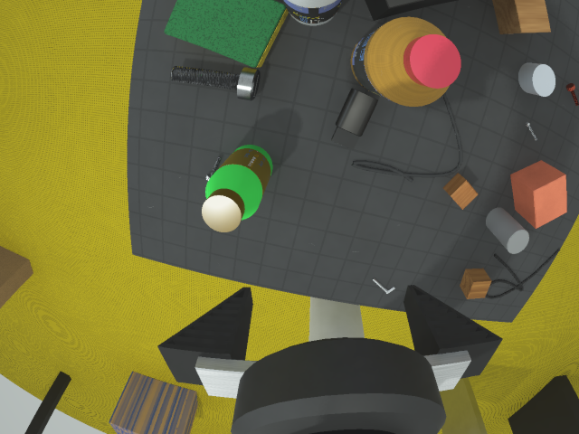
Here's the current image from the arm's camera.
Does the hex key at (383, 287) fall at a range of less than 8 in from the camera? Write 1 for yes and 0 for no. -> 0
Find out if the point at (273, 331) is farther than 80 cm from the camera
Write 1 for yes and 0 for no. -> 1
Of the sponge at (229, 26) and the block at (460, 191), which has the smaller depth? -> sponge
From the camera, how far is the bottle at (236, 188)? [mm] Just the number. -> 228
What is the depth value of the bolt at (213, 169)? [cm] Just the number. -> 31.4
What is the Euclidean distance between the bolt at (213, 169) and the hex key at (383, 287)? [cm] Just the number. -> 25.1
